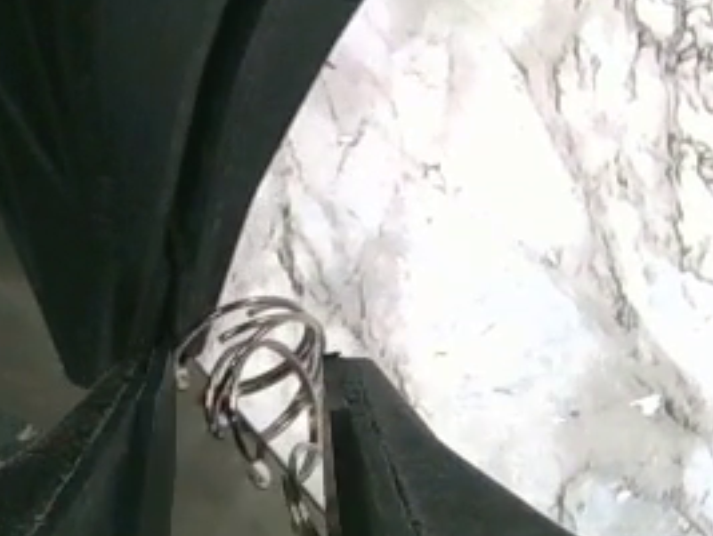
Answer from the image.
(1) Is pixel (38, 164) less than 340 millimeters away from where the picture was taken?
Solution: yes
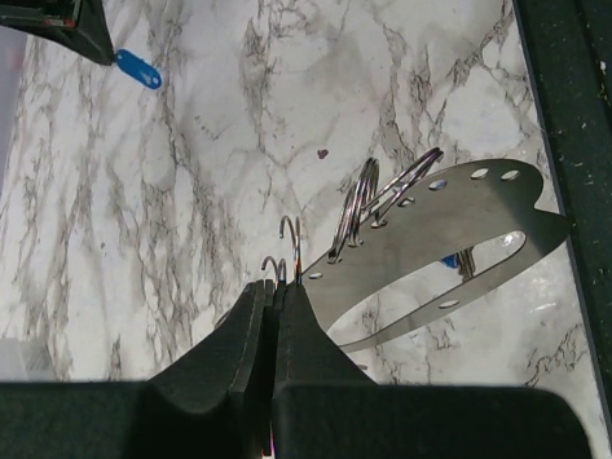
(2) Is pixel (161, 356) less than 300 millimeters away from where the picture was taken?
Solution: no
